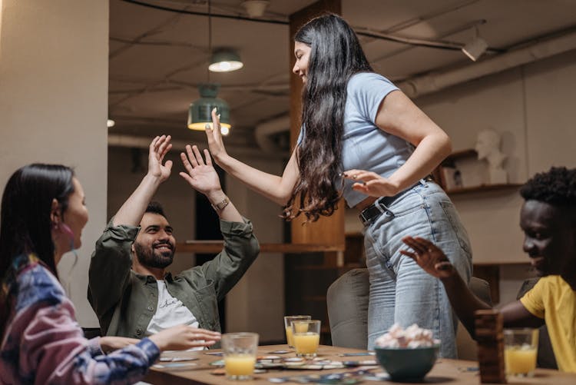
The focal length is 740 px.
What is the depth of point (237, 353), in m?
1.477
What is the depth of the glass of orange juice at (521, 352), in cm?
139.6
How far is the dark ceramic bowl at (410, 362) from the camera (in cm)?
138.0
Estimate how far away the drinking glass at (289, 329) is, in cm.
202.0
